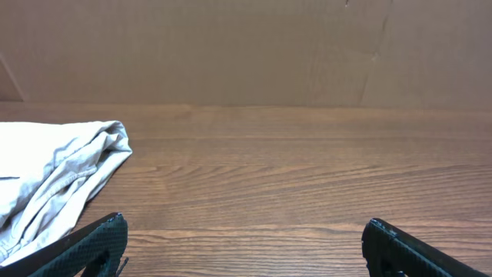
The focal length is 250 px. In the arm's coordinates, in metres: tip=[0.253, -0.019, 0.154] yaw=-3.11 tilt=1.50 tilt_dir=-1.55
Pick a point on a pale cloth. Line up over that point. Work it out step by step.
Pale cloth: at (60, 158)
Going straight down, the gripper lands: below the image
Offset right in the image ≈ -0.223 m
Offset up in the image ≈ 0.188 m
Image right, in the arm's axes = (cos(yaw), sin(yaw)) = (cos(-3.11), sin(-3.11)) = (-1.000, -0.032)
Image up, in the arm's axes = (-sin(yaw), cos(yaw)) = (0.032, -1.000)
Move = offset right × image right + offset up × image up = -0.223 × (-1.000, -0.032) + 0.188 × (0.032, -1.000) = (0.229, -0.181) m
Target = tip + move = (0.253, -0.019) + (0.229, -0.181) = (0.482, -0.200) m
Distance to move = √(0.229² + (-0.181)²) = 0.292 m
Lined up to begin with (within 0.02 m)? 0.292 ≥ 0.02, so no
